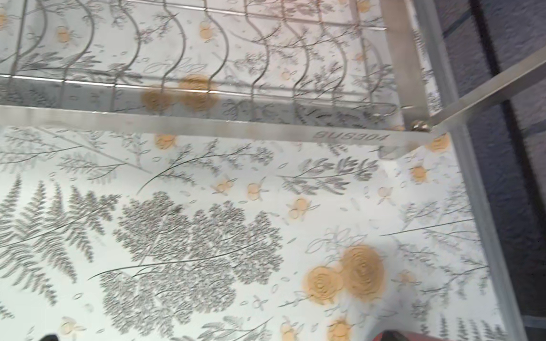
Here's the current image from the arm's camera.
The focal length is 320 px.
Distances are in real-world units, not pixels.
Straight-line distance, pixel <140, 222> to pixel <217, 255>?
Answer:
7.1 cm
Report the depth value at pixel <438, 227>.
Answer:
35.8 cm
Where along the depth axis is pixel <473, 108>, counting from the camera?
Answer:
27.1 cm
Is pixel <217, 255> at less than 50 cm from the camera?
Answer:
yes
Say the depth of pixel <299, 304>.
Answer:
28.6 cm
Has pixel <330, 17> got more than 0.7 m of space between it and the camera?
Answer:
no
